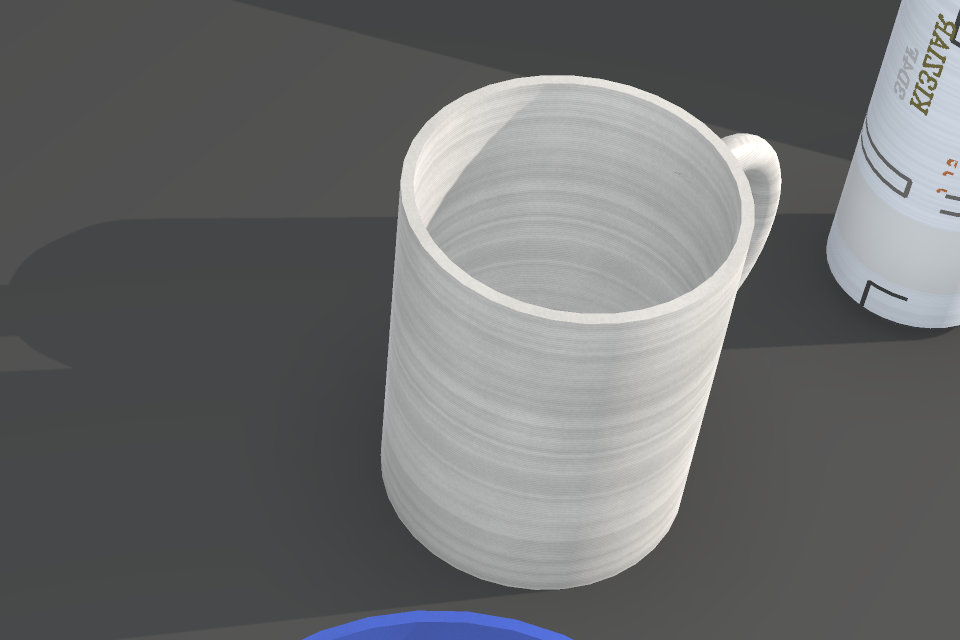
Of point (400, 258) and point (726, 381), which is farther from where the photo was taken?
point (726, 381)

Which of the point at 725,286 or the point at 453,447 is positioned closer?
the point at 725,286

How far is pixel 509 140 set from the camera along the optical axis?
1.574 ft

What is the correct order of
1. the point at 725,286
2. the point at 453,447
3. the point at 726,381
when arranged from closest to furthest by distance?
the point at 725,286
the point at 453,447
the point at 726,381

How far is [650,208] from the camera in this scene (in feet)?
1.61

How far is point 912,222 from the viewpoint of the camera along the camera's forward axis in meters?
0.53

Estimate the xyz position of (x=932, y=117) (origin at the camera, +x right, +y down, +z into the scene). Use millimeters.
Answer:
(120, -54, 507)

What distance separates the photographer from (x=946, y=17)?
1.596 feet

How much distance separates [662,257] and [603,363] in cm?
7.8

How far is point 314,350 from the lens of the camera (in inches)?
21.26

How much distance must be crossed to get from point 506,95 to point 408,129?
0.14 m

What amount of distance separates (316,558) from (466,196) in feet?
0.33

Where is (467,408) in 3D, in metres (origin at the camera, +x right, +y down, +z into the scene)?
(-0.003, 0.021, 0.448)

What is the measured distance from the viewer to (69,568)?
48.4 cm

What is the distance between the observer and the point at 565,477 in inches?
17.98

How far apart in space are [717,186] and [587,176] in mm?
42

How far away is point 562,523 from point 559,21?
234 millimetres

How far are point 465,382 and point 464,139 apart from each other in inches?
2.56

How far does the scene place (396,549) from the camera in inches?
19.54

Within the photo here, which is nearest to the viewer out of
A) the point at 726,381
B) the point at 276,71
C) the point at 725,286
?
the point at 725,286

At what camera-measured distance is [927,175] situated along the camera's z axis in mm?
519

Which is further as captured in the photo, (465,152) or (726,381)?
(726,381)

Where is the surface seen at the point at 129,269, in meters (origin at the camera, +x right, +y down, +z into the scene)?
(-0.102, -0.015, 0.555)
